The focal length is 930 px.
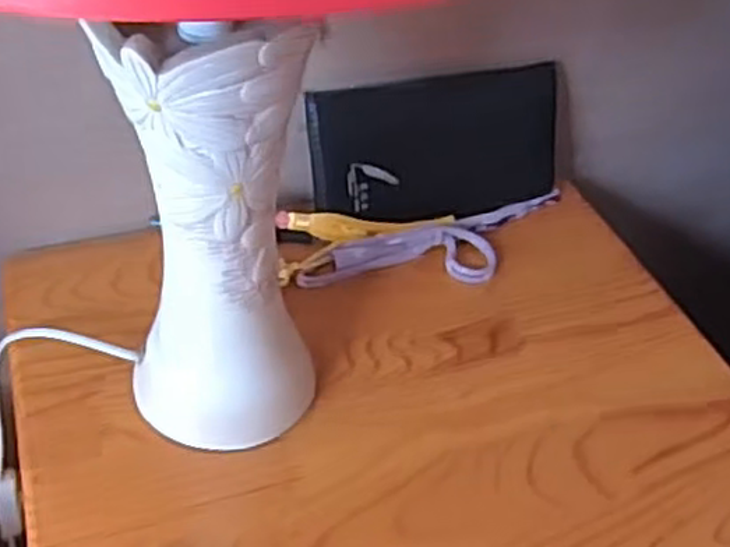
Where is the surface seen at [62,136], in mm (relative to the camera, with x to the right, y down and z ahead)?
(-209, -95, 641)

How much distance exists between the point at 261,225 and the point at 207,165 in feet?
0.179

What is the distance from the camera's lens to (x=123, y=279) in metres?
0.602

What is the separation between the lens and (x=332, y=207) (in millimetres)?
633

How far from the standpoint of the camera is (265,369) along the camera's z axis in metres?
0.496

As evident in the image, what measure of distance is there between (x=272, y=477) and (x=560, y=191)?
1.078ft

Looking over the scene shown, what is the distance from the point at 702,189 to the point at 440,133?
32.9 centimetres

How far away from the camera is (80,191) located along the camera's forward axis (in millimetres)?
657

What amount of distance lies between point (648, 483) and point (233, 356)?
0.775ft

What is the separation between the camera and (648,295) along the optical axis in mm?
616

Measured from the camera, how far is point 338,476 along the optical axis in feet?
1.636

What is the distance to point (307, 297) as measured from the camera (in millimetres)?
593

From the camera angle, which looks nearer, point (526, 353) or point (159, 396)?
point (159, 396)

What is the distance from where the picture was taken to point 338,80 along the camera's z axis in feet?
2.005

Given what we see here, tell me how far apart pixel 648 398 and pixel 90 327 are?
13.32 inches

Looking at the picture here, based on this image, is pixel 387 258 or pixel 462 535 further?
pixel 387 258

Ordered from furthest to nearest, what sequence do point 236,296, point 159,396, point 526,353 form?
point 526,353 > point 159,396 > point 236,296

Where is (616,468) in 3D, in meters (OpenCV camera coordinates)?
(0.140, 0.108, 0.516)

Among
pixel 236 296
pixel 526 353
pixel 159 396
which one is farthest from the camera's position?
pixel 526 353

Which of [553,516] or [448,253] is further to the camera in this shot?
[448,253]

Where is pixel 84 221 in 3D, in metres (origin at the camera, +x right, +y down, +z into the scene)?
(-0.200, -0.037, 0.663)

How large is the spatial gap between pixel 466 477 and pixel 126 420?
192 millimetres

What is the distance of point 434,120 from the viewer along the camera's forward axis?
635 mm
